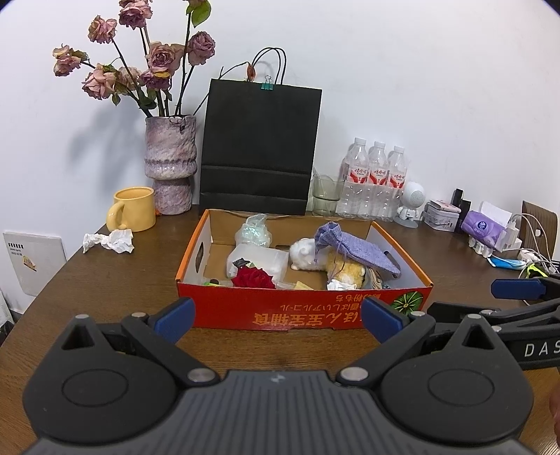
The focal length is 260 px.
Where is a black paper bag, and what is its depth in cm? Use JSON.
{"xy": [261, 154], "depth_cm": 55.6}
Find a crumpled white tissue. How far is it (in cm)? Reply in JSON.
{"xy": [110, 240], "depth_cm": 42.6}
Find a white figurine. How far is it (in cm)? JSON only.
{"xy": [305, 254], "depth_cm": 42.1}
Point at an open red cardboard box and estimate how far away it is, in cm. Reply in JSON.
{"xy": [305, 312], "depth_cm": 29.5}
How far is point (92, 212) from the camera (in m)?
0.676
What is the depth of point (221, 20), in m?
0.489
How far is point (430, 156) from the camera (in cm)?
69.2
